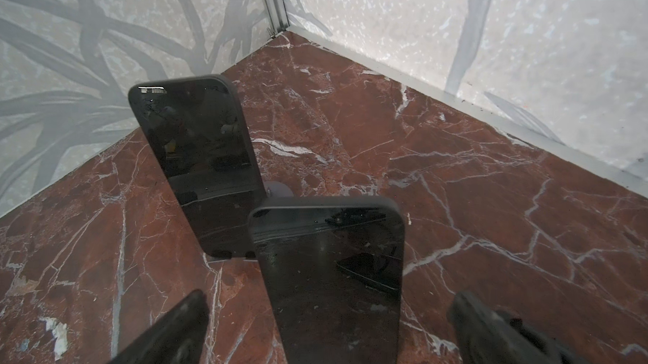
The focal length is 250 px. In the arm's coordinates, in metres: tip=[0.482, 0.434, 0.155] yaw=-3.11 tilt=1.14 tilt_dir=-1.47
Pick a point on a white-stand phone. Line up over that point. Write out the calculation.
White-stand phone: pixel (326, 262)
Going straight down, the gripper lands at: (338, 322)
Offset right in the picture ≈ -0.001 m
Offset up in the picture ≈ 0.018 m
Picture right, in the arm's axes = (cos(yaw), sin(yaw)) = (cos(-3.11), sin(-3.11)) = (-1.000, -0.032)
Picture up, in the arm's axes = (-sin(yaw), cos(yaw)) = (0.032, -1.000)
Move = offset right · picture right + offset up · picture up = -0.001 · (-1.000, -0.032) + 0.018 · (0.032, -1.000) = (0.002, -0.018) m
Target = tip + move = (0.482, 0.434) + (0.002, -0.018) = (0.484, 0.416) m
Length of the move = √(0.002² + (-0.018)²) = 0.018 m
Lined up already (within 0.02 m)? 0.018 < 0.02, so yes
